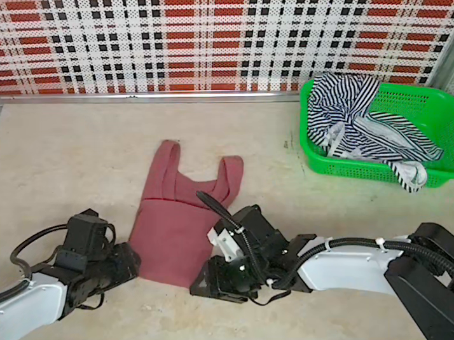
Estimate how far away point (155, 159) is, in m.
1.097
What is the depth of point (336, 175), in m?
1.056
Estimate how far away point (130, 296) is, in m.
0.891
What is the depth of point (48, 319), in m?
0.612
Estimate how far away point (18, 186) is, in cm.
106.4
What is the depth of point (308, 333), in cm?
85.1
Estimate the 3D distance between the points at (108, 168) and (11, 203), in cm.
22.6
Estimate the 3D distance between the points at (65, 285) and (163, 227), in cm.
36.0
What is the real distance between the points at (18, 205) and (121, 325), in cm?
36.4
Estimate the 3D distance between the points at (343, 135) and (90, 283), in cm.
69.4
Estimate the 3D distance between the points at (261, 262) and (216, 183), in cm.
33.4
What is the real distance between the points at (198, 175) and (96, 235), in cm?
38.8
